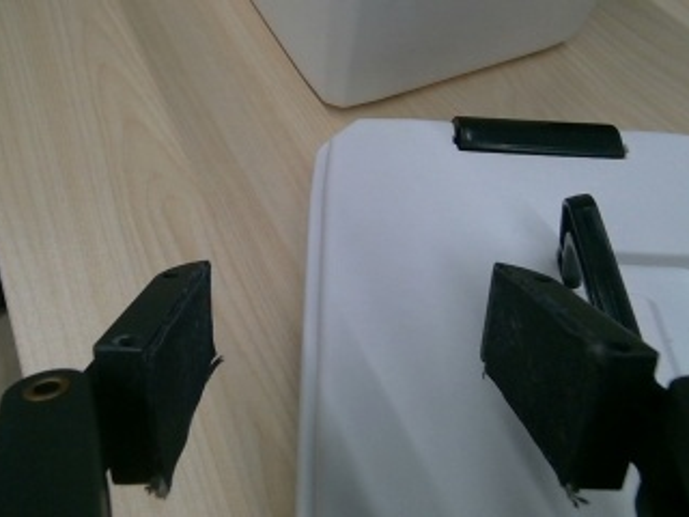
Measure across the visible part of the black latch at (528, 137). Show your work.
Actual span ≈ 6.7 cm
Edges: (454, 133), (620, 142)
Apparent span = sqrt((620 - 454)^2 + (142 - 133)^2) = 166 px
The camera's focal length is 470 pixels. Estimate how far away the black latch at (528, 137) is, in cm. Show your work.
Distance from the camera = focal length * actual span / apparent span = 470 * 6.7 / 166 = 19.0 cm
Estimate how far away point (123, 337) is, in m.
0.07
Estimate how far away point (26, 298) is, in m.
0.18
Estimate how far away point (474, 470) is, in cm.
13.0
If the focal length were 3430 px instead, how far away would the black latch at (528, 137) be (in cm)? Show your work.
Distance from the camera = focal length * actual span / apparent span = 3430 * 6.7 / 166 = 138.4 cm
